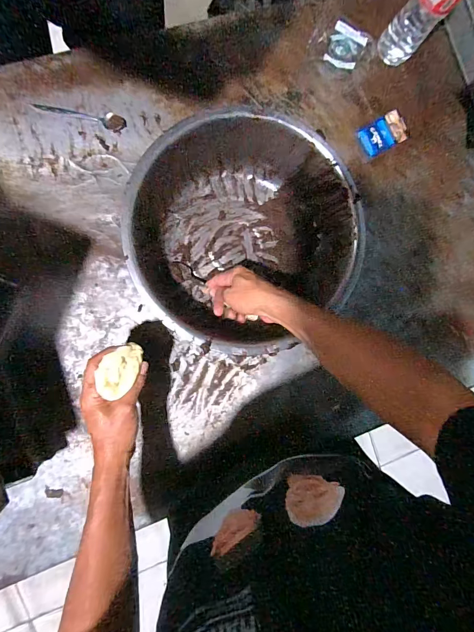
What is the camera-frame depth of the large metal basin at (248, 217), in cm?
54.0
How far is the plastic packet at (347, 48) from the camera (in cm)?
60.4
